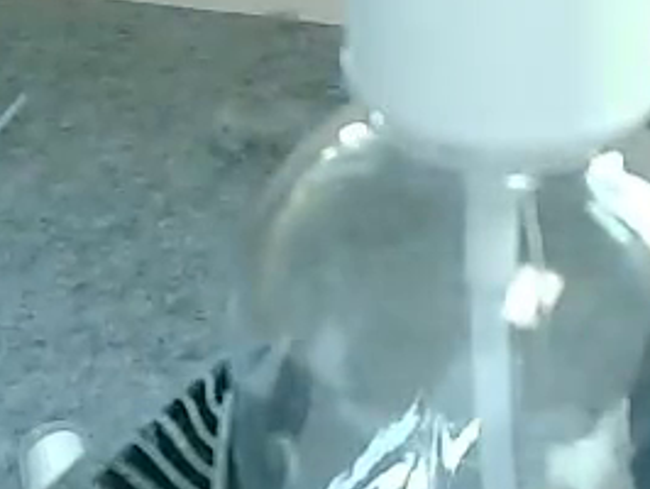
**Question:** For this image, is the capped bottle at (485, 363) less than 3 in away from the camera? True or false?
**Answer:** false

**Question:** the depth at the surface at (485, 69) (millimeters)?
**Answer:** About 95 mm.

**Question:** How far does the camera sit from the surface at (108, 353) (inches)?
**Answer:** Roughly 13.4 in.

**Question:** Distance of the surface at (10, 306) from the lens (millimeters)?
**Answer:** Somewhere near 363 mm.

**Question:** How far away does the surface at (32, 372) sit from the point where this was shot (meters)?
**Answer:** Somewhere near 0.336 m.

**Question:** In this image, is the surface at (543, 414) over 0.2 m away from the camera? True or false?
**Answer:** false

